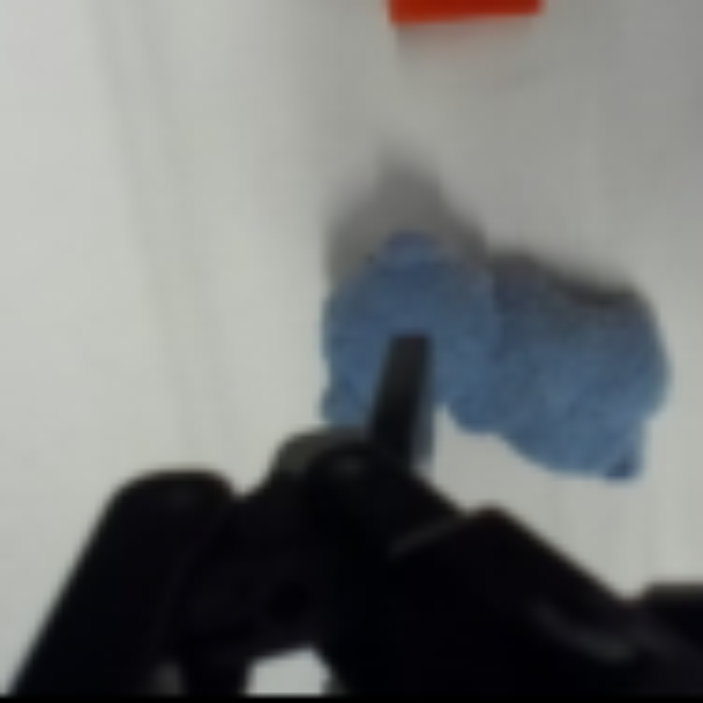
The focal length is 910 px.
Q: Please tell me the depth of the surface at (63, 519) as seen from the camera. Measure in millimetres. A rough figure will do.
A: The depth is 484 mm.
Q: Ranking the surface at (41, 272) and the surface at (616, 183) by distance from the camera, which comes out farther?
A: The surface at (41, 272) is further.
Q: Tell me the distance from the viewpoint to the surface at (18, 93). Measure in millimetres. A rough figure will do.
A: 402 mm, roughly.
Q: The surface at (235, 377) is how far from the camera? Measure in millimetres. A rough figure will do.
A: Estimated at 440 mm.
